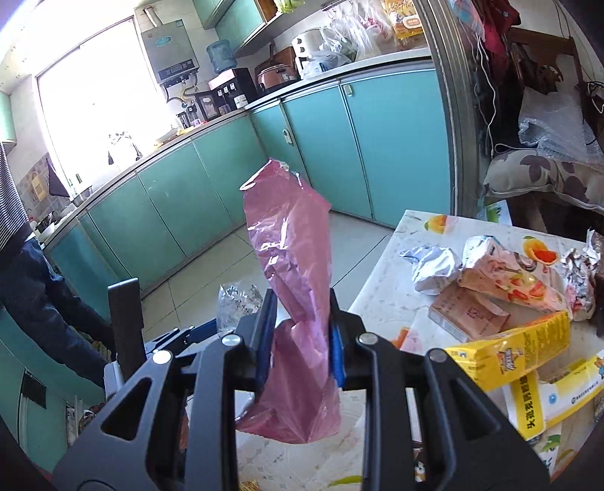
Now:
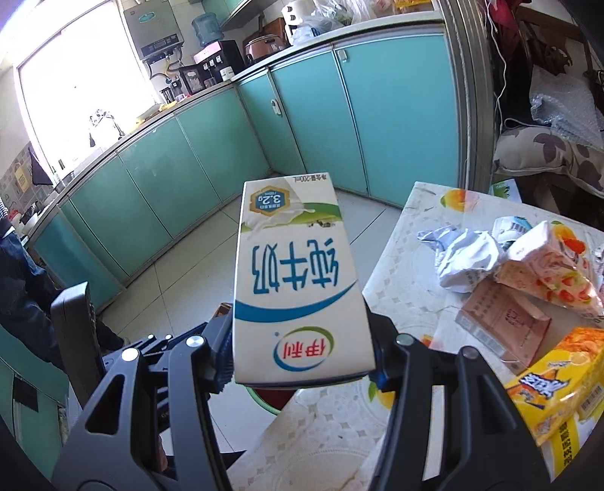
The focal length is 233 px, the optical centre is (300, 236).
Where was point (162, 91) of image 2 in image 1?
[179, 116]
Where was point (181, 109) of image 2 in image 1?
[197, 134]
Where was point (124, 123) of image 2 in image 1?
[142, 144]
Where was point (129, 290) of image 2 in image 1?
[143, 304]
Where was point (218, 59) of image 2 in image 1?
[232, 87]
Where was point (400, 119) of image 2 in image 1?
[400, 149]
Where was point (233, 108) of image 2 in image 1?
[247, 136]
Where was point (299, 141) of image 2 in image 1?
[308, 169]
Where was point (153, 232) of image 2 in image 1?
[168, 250]
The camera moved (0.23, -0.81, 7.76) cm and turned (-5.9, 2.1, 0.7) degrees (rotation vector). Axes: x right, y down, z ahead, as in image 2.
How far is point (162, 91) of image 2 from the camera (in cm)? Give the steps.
Same point in image 1: (179, 116)
Lens distortion: too large to triangulate
Estimated depth ≈ 122.8 cm
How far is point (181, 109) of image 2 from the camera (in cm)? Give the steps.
Same point in image 1: (197, 134)
Lens distortion: too large to triangulate
Estimated depth ≈ 106.3 cm
